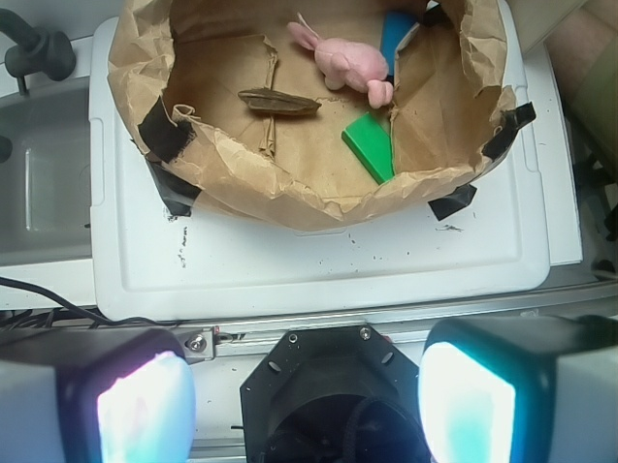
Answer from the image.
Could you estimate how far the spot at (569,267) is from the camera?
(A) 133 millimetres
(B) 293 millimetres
B
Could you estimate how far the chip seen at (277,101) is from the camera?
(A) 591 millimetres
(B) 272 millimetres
B
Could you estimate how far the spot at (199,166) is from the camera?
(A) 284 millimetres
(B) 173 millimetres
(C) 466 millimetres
B
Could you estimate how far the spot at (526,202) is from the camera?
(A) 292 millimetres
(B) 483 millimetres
A
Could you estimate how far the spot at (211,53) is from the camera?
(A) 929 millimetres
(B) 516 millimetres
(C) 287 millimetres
C
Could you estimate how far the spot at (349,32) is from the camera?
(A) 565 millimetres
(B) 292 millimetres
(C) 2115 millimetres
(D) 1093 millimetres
B
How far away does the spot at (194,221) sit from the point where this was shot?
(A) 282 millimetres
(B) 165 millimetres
A
